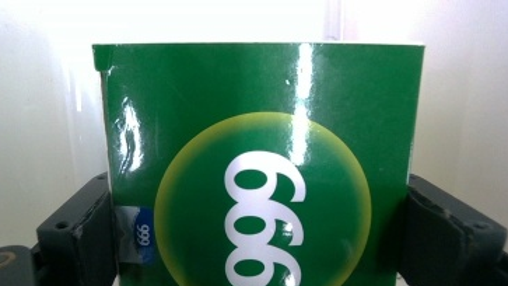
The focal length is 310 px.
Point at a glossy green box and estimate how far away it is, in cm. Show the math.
Location: (259, 129)
Opposite edges: (112, 189), (405, 189)
Apparent size = 405 - 112 = 293 px
True size ≈ 7.4 cm
Depth = focal length * true size / apparent size = 310 * 7.4 / 293 = 7.8 cm
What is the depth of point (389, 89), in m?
0.07
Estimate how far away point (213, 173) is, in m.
0.07
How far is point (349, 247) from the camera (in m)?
0.08
